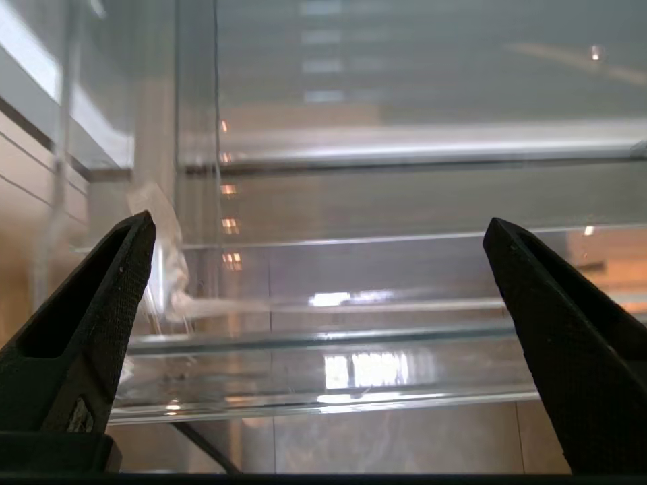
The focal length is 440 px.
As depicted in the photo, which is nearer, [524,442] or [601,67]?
[601,67]

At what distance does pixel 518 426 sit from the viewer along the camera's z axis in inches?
41.45

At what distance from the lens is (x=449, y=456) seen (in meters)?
1.03

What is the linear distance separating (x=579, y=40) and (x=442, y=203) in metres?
0.14

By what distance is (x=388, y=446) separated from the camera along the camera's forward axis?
1.03 m

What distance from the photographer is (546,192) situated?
365 mm

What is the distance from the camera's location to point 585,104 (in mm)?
316

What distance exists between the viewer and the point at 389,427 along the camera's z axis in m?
1.04

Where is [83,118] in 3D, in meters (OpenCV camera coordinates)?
(-0.150, -0.077, 0.259)

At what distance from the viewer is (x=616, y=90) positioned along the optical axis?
0.31 meters

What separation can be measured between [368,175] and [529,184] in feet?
0.43

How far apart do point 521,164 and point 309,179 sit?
6.93 inches

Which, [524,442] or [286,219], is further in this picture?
[524,442]

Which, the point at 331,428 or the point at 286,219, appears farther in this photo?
the point at 331,428

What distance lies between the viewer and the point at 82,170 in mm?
313

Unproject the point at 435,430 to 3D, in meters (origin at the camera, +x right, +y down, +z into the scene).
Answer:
(0.260, 0.445, 1.041)

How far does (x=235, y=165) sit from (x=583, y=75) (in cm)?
25.1

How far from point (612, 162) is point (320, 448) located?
88.5cm

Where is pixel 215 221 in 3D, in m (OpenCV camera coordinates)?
(-0.087, -0.017, 0.341)

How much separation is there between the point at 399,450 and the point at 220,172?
0.91 m

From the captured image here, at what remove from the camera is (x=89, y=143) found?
0.935ft
